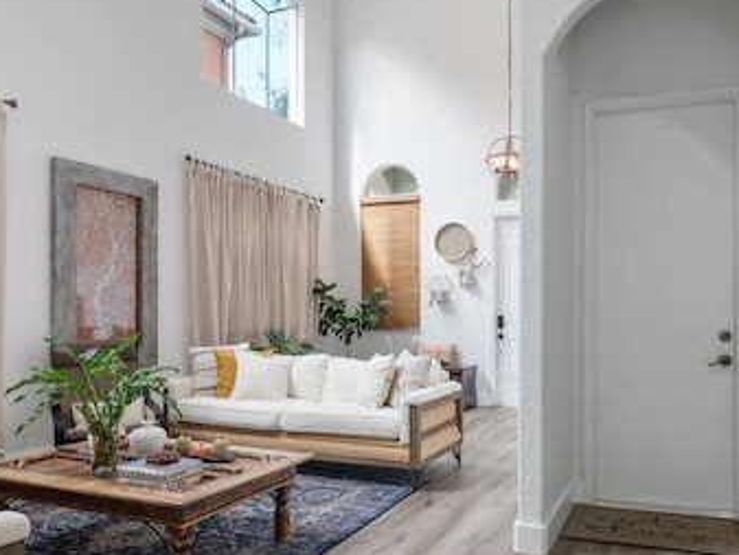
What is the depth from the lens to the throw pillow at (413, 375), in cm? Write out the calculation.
Opposite edges: (403, 352), (403, 396)
Physical size across the line of sight ≈ 31.0 cm
Size in pixels = 396 - 352 = 44 px
Focal length ≈ 670 px
Distance = focal length × physical size / size in pixels = 670 × 31.0 / 44 = 472.0 cm
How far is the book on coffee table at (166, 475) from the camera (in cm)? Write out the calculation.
Opposite edges: (116, 472), (204, 471)
Physical size across the line of sight ≈ 38.3 cm
Size in pixels = √((204 - 116)² + (472 - 471)²) = 88 px
Distance = focal length × physical size / size in pixels = 670 × 38.3 / 88 = 291.6 cm
